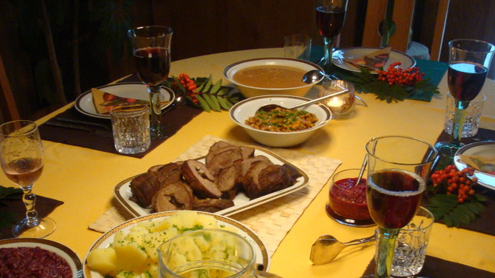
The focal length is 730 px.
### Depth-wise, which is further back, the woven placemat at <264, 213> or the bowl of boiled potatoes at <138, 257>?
woven placemat

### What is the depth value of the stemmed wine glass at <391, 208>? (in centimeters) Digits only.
92.0

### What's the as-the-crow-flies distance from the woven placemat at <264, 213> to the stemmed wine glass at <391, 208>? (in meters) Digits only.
0.297

